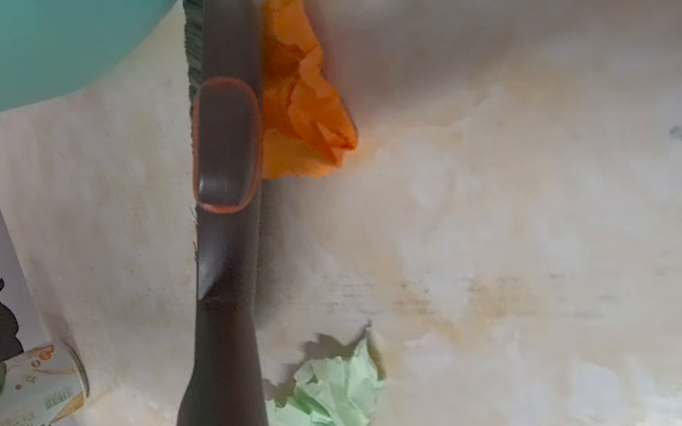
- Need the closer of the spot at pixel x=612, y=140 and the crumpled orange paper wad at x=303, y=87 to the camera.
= spot at pixel x=612, y=140
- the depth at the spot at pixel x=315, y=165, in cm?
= 18.6
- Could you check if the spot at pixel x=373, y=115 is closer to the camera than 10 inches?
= yes
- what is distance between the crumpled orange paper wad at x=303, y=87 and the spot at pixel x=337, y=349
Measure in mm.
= 97
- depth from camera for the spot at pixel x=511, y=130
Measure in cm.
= 15.5
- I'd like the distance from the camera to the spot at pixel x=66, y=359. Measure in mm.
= 453
